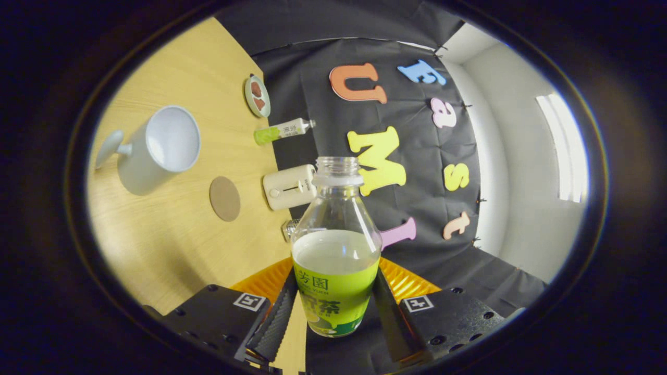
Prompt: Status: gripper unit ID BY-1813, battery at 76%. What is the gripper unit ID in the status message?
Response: BY-1813

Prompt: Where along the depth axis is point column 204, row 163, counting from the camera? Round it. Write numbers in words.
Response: twenty-six centimetres

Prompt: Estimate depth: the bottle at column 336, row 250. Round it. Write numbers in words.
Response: nine centimetres

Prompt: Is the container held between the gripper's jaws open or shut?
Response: Open

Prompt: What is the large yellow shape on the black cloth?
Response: The letter M

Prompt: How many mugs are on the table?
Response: There is one mug on the table.

